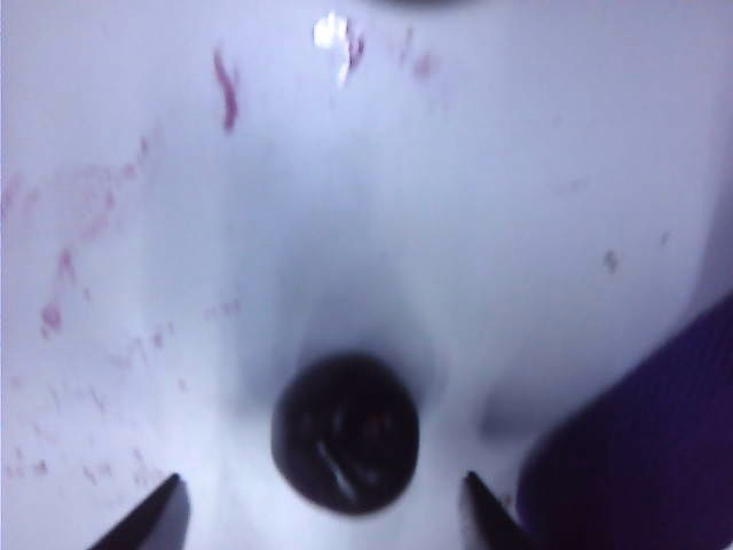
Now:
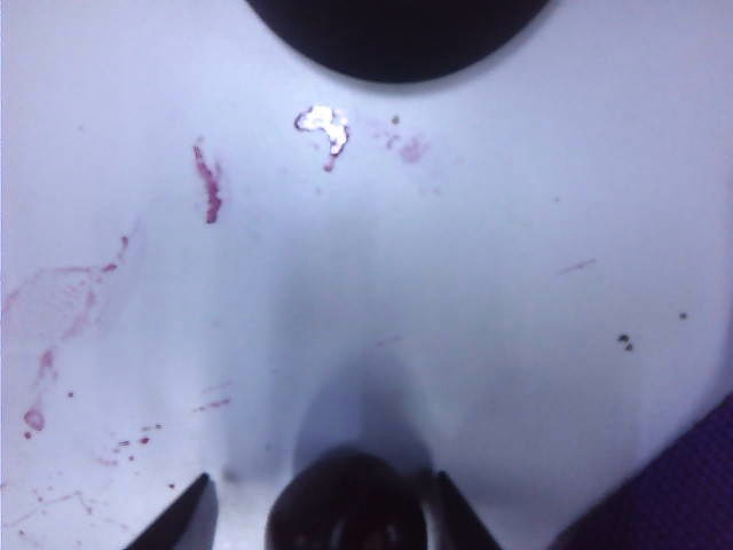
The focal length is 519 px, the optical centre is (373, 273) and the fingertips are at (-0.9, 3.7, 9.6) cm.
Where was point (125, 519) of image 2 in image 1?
[136, 418]
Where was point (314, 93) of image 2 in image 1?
[331, 2]
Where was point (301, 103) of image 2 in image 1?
[319, 12]
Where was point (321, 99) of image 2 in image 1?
[338, 8]
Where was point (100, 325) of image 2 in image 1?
[117, 227]
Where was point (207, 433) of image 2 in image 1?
[218, 339]
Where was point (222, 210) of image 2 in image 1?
[239, 118]
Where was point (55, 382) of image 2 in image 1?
[72, 281]
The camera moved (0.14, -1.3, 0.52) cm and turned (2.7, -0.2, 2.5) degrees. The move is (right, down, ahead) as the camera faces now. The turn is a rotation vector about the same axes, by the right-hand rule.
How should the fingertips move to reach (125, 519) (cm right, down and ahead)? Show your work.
Same point in image 1: (136, 418)
Lens distortion: small
With the camera's turn undone = (136, 418) rotated by (-2.7, 0.2, -2.5) degrees = (142, 455)
Parallax in y = 455 - 519 = -64 px
Pixels from centre = 455 - 273 = 182 px
Depth = (focal length * move down - pixels from centre * move ahead) / parallax = (519 * (-1.3) - 182 * 0.52) / (-64) = (-674.7 - 94.64) / (-64) = -769.34 / (-64) = 12.0 cm
Right of the camera = (x - centre x) * depth / focal length = (125 - 373) * 12.0 / 519 = -5.7 cm
Down from the camera = (y - centre y) * depth / focal length = (519 - 273) * 12.0 / 519 = 5.7 cm
Offset = (right, down, depth) - fingertips = (-5.7, 5.7, 12.0) - (-0.9, 3.7, 9.6) = (-4.8, 2.0, 2.4) cm
Would the fingertips close on that exact spot? no
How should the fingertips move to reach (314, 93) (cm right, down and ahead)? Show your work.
Same point in image 1: (331, 2)
Lens distortion: small
With the camera's turn undone = (331, 2) rotated by (-2.7, 0.2, -2.5) degrees = (323, 34)
Parallax in y = 34 - 93 = -59 px
Pixels from centre = 34 - 273 = -239 px
Depth = (focal length * move down - pixels from centre * move ahead) / parallax = (519 * (-1.3) - (-239) * 0.52) / (-59) = (-674.7 - (-124.28)) / (-59) = -550.42 / (-59) = 9.3 cm
Right of the camera = (x - centre x) * depth / focal length = (314 - 373) * 9.3 / 519 = -1.1 cm
Down from the camera = (y - centre y) * depth / focal length = (93 - 273) * 9.3 / 519 = -3.2 cm
Offset = (right, down, depth) - fingertips = (-1.1, -3.2, 9.3) - (-0.9, 3.7, 9.6) = (-0.2, -6.9, -0.3) cm
Would the fingertips close on that exact spot? no
